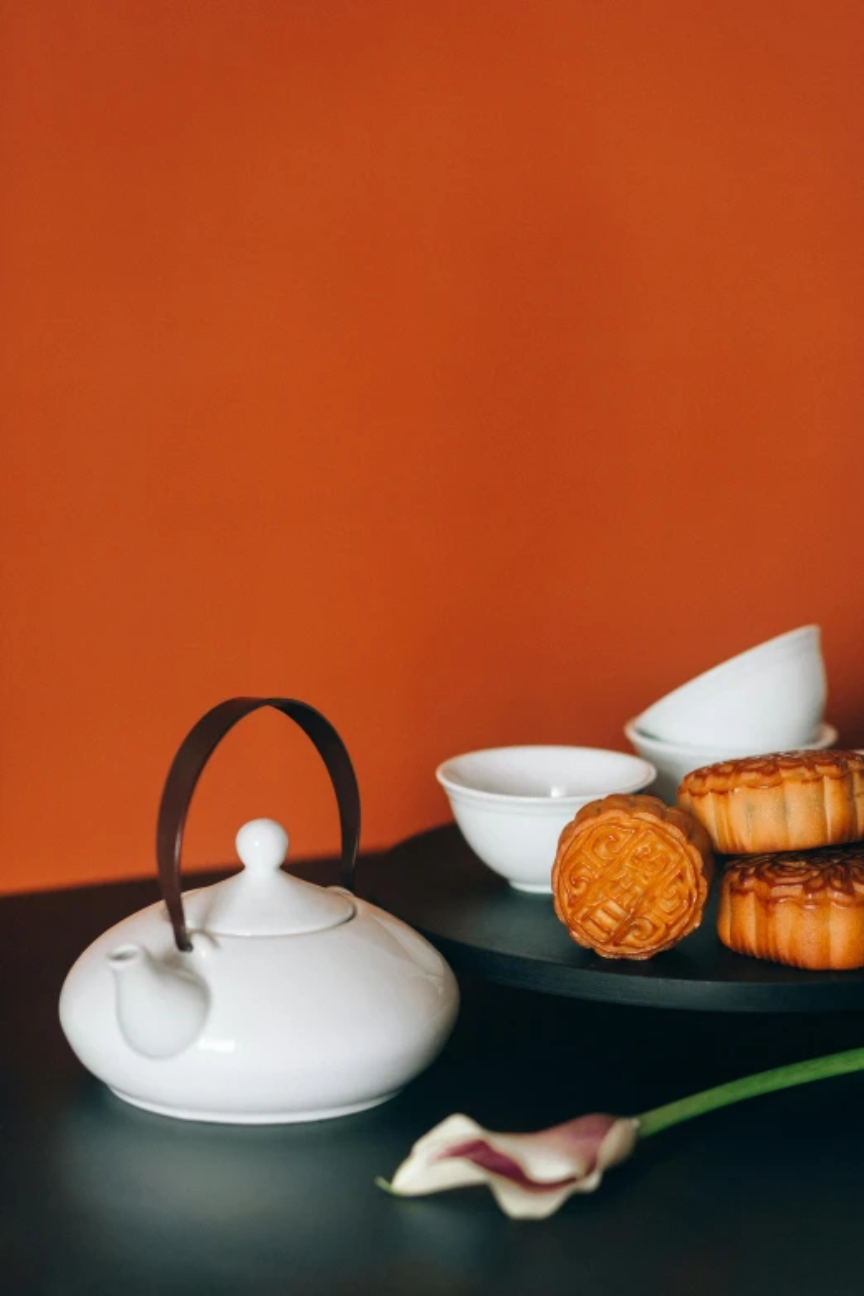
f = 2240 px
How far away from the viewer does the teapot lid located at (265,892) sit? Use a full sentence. The depth of the teapot lid located at (265,892) is 85.0 cm.
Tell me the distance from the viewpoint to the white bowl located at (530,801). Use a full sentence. The white bowl located at (530,801) lies at roughly 93.8 cm from the camera.
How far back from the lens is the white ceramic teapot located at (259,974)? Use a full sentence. From the lens, the white ceramic teapot located at (259,974) is about 81.9 cm away.
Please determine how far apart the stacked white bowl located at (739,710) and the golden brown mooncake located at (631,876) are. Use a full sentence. The actual distance between the stacked white bowl located at (739,710) and the golden brown mooncake located at (631,876) is close to 19.4 cm.
